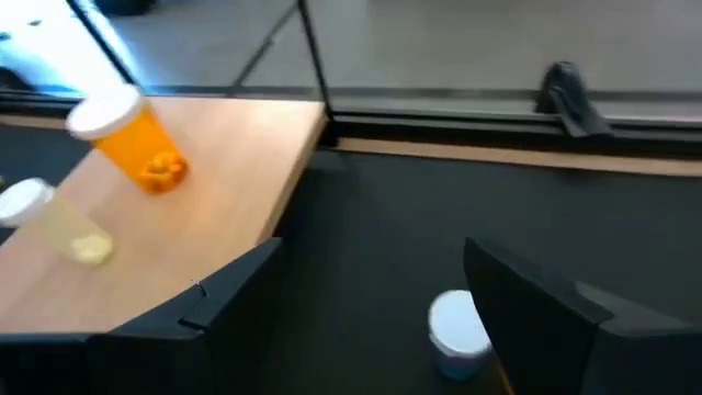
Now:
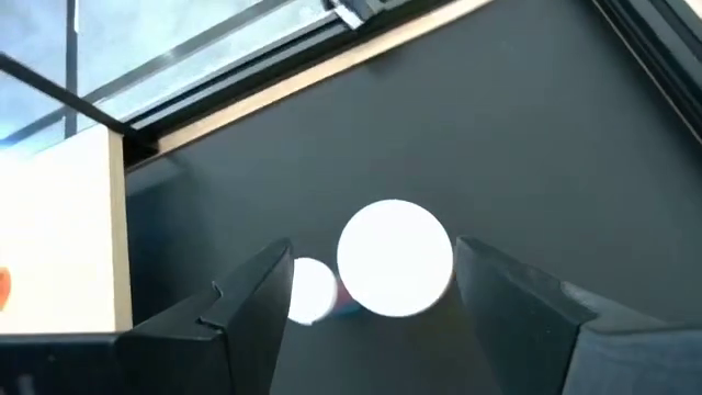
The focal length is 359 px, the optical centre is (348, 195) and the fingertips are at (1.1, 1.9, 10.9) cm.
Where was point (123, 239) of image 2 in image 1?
[287, 195]
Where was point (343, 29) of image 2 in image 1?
[561, 132]
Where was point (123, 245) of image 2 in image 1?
[285, 199]
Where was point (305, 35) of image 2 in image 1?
[522, 121]
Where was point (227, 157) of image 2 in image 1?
[395, 180]
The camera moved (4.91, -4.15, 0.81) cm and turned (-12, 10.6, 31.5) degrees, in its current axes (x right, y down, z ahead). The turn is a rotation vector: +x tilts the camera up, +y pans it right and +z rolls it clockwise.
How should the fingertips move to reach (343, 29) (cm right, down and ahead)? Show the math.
Match in image 1: (561, 132)
Lens distortion: small
With the camera's turn undone = (561, 132) rotated by (12, -10.6, -31.5) degrees = (413, -27)
Shift in x = 413 - 343 = 70 px
Pixels from centre = 413 - 348 = 65 px
Depth = (focal length * move right - pixels from centre * move ahead) / shift = (359 * 4.91 - 65 * 0.81) / 70 = (1762.69 - 52.65) / 70 = 1710.04 / 70 = 24.4 cm
Right of the camera = (x - centre x) * depth / focal length = (343 - 348) * 24.4 / 359 = -0.3 cm
Down from the camera = (y - centre y) * depth / focal length = (29 - 195) * 24.4 / 359 = -11.3 cm
From the fingertips = (right, down, depth) - fingertips = (-0.3, -11.3, 24.4) - (1.1, 1.9, 10.9) = (-1.4, -13.2, 13.5) cm
Between the fingers? no
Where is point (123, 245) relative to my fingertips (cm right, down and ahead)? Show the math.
Match in image 1: (285, 199)
Lens distortion: small
With the camera's turn undone = (285, 199) rotated by (12, -10.6, -31.5) degrees = (207, 178)
Shift in x = 207 - 123 = 84 px
Pixels from centre = 207 - 348 = -141 px
Depth = (focal length * move right - pixels from centre * move ahead) / shift = (359 * 4.91 - (-141) * 0.81) / 84 = (1762.69 - (-114.21)) / 84 = 1876.9 / 84 = 22.3 cm
Right of the camera: about -14.2 cm
Down from the camera: about 3.1 cm
From the fingertips = (right, down, depth) - fingertips = (-14.2, 3.1, 22.3) - (1.1, 1.9, 10.9) = (-15.3, 1.2, 11.4) cm
Between the fingers? no
